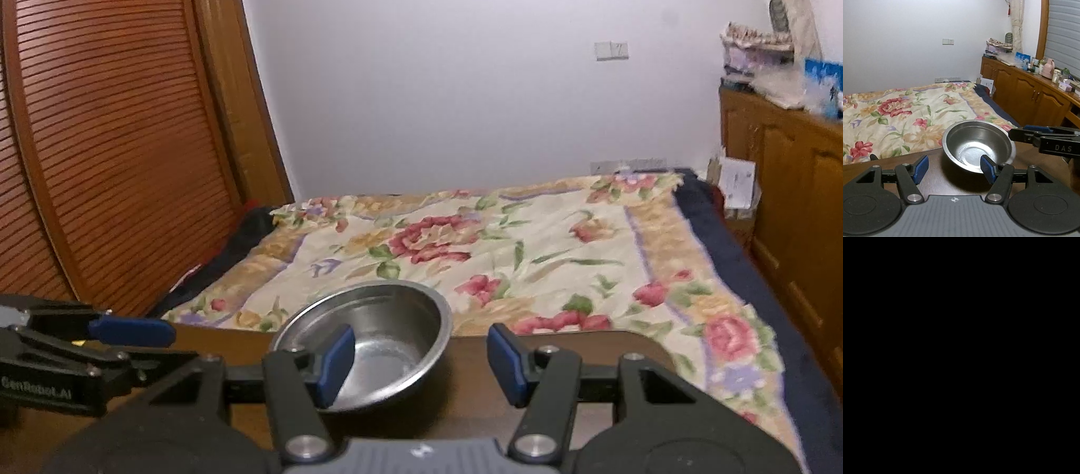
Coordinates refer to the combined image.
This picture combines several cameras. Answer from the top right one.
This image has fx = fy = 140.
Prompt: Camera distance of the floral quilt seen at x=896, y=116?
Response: Estimated at 0.8 metres.

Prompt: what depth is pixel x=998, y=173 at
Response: Around 0.1 metres.

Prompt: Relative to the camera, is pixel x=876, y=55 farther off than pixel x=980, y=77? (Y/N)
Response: N.

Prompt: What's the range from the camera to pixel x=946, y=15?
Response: Looks like 1.4 metres.

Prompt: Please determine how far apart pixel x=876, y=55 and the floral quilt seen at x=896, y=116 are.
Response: Around 1.2 metres.

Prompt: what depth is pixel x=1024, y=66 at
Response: About 1.4 metres.

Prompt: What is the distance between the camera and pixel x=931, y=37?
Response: Its depth is about 1.6 metres.

